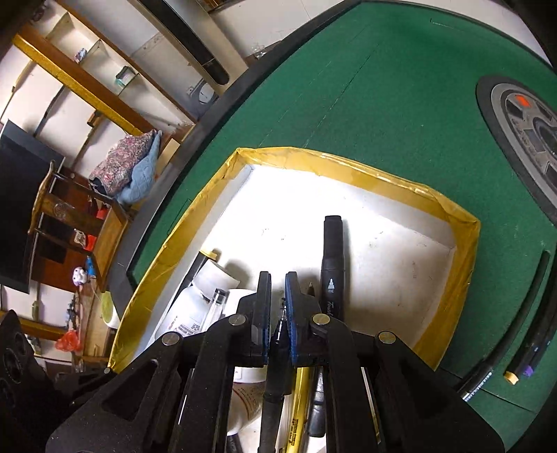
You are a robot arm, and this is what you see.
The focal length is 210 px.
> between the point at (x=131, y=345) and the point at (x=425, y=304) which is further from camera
the point at (x=131, y=345)
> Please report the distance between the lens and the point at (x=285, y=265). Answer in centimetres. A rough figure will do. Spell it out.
fourteen centimetres
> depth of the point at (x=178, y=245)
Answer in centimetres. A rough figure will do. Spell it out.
sixteen centimetres
